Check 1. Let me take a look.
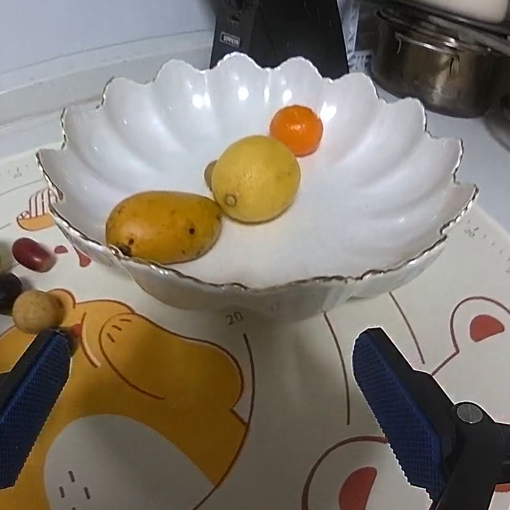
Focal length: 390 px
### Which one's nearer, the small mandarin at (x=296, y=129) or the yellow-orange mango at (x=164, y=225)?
yellow-orange mango

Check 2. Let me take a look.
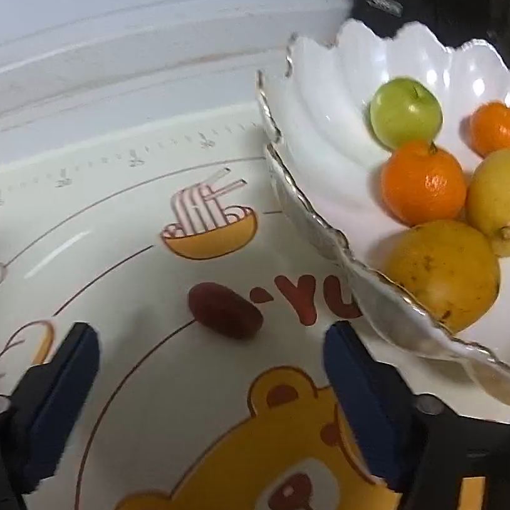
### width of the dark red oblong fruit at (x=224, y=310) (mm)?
20

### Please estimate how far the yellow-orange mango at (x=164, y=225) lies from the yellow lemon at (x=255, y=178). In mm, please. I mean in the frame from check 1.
63

